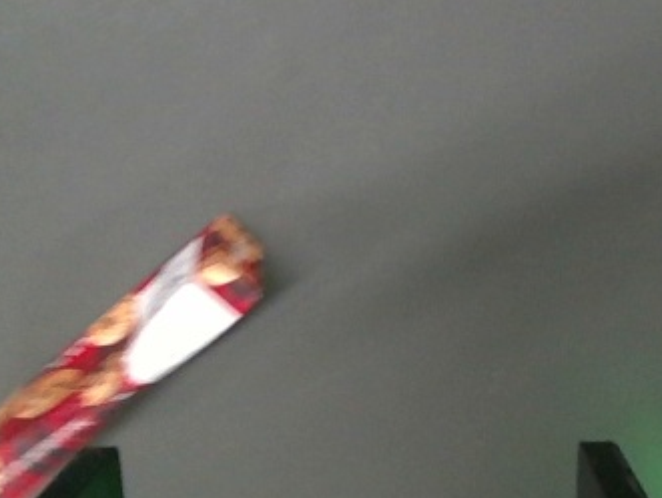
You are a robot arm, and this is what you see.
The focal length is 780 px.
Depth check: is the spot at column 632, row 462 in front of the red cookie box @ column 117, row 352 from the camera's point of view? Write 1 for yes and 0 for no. 0
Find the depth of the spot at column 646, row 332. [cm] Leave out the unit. 62.5
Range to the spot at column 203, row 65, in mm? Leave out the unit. 545
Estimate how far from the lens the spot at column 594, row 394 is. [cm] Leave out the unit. 64.3
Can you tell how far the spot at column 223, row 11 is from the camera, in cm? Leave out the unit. 53.2
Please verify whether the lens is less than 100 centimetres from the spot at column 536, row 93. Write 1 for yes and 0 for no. 1
